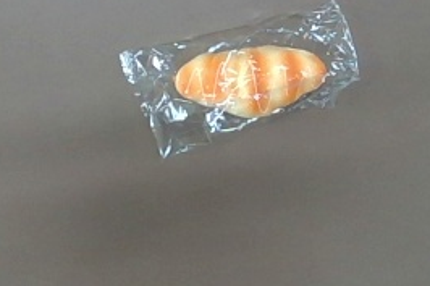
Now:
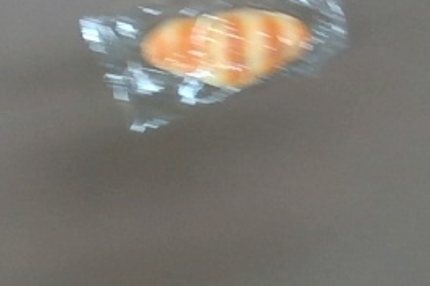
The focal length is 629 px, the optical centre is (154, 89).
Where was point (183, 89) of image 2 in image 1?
[209, 118]
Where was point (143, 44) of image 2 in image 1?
[175, 76]
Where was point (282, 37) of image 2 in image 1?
[300, 71]
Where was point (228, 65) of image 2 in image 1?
[251, 95]
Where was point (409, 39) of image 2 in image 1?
[419, 76]
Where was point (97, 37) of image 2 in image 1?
[134, 70]
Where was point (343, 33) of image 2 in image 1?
[355, 67]
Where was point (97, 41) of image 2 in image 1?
[134, 73]
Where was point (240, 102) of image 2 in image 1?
[260, 131]
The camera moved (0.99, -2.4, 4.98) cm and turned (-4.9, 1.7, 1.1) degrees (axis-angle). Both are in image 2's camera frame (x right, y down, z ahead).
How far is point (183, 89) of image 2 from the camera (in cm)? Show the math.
Same point in image 1: (209, 118)
Lens distortion: small
With the camera's turn undone = (209, 118) rotated by (4.9, -1.7, -1.1) degrees = (190, 63)
Parallax in y = 63 − 89 = -26 px
Pixels from centre = 63 − 89 = -26 px
Depth = (focal length × move down − pixels from centre × move ahead) ÷ parallax = (629 × (-2.4) − (-26) × 4.98) ÷ (-26) = (-1509.6 − (-129.48)) ÷ (-26) = -1380.12 ÷ (-26) = 53.1 cm
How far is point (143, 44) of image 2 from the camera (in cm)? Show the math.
Same point in image 1: (175, 76)
Lens distortion: small
With the camera's turn undone = (175, 76) rotated by (4.9, -1.7, -1.1) degrees = (156, 22)
Parallax in y = 22 − 44 = -22 px
Pixels from centre = 22 − 89 = -67 px
Depth = (focal length × move down − pixels from centre × move ahead) ÷ parallax = (629 × (-2.4) − (-67) × 4.98) ÷ (-22) = (-1509.6 − (-333.66)) ÷ (-22) = -1175.94 ÷ (-22) = 53.5 cm
